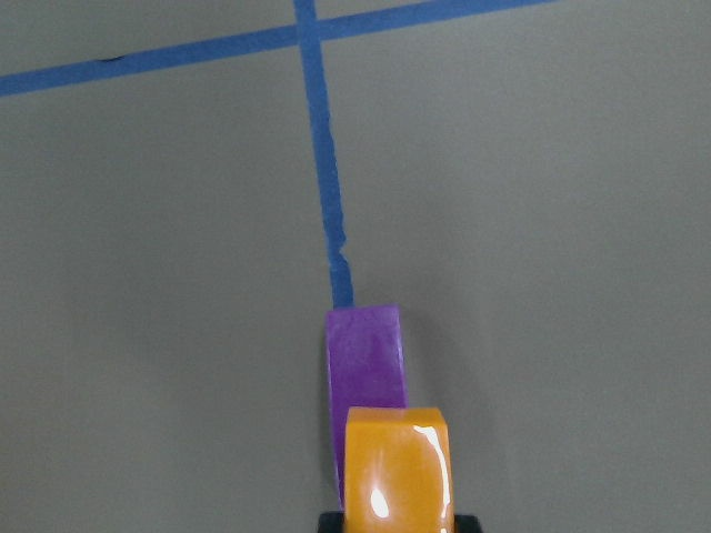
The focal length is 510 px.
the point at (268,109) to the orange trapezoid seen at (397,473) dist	17 centimetres.
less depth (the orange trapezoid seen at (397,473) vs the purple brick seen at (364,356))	The orange trapezoid.
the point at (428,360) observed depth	24 centimetres.
